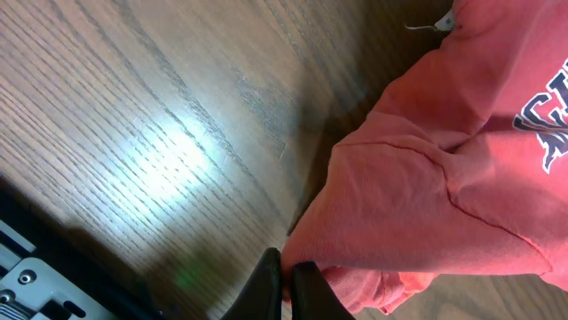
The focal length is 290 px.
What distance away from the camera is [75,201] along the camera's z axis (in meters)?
0.199

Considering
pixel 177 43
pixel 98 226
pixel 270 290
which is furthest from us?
pixel 98 226

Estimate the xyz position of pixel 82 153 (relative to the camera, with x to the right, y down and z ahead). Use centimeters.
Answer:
(-13.7, -0.5, 19.1)

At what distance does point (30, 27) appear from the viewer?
0.172 metres

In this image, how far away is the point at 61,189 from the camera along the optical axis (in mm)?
196

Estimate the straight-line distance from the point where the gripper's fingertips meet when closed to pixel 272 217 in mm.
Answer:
117

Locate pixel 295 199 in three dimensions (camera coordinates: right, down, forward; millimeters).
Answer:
(7, 28, 210)

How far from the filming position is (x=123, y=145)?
192 millimetres

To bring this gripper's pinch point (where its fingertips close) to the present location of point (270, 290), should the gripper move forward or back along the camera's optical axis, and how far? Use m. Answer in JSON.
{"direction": "back", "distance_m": 0.029}

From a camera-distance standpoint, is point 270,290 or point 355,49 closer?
point 270,290

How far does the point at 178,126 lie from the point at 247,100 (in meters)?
0.049

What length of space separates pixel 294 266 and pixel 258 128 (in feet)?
0.411

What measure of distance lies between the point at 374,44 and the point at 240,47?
3.42 inches

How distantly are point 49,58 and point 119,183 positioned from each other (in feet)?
0.288

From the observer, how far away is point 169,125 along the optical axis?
0.191 metres

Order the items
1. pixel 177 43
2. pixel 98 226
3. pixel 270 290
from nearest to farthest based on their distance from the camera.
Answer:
pixel 270 290, pixel 177 43, pixel 98 226

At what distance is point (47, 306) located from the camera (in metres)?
0.183

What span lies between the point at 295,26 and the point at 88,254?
217 mm

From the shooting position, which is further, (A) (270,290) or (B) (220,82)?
(B) (220,82)

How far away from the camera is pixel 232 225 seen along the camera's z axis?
0.693 feet

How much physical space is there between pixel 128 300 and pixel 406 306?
0.723 feet

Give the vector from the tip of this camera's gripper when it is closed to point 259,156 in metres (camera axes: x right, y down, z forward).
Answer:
(-0.018, -0.036, 0.106)

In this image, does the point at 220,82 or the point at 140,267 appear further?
the point at 140,267

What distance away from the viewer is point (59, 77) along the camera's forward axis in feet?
0.589

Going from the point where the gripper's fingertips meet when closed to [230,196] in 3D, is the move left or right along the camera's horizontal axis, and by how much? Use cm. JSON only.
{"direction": "left", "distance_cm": 3.9}

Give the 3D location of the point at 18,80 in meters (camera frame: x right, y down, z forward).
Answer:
(-0.167, -0.050, 0.178)

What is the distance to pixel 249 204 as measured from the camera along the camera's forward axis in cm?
20.8
